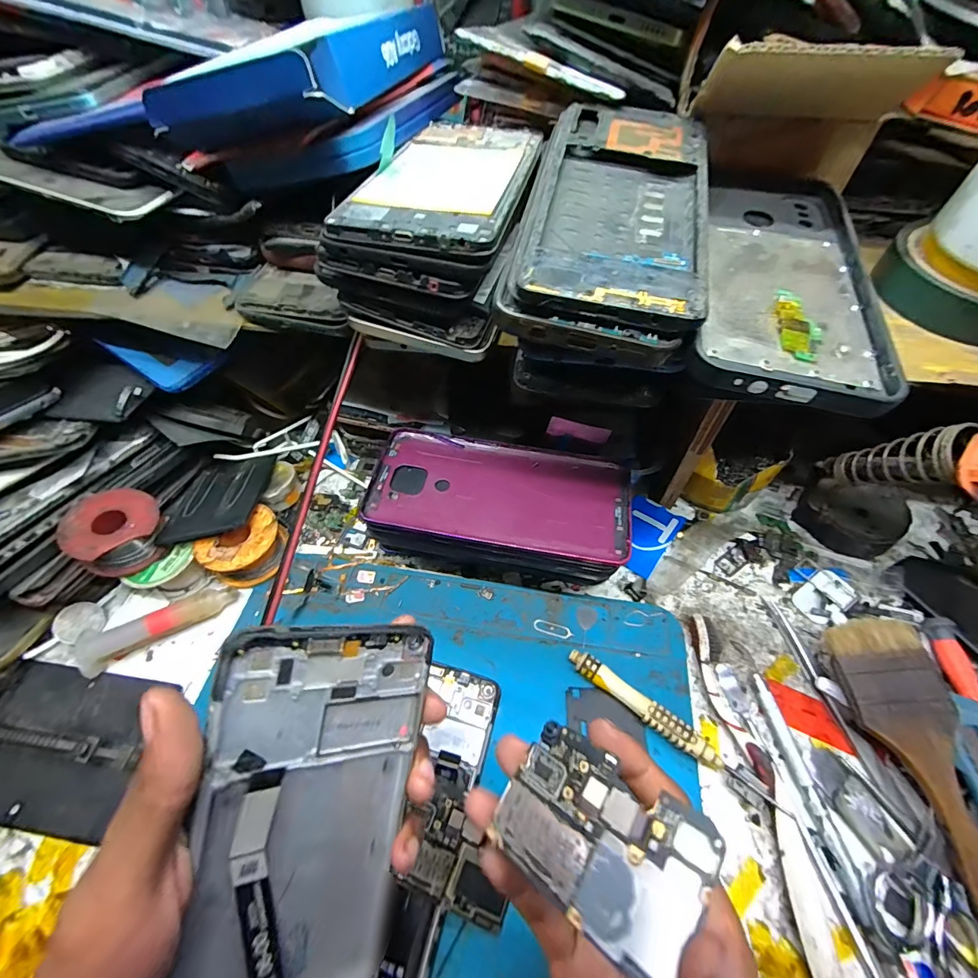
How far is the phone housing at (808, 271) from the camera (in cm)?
20.4
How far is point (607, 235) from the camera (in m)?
0.19
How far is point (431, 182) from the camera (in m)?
0.21
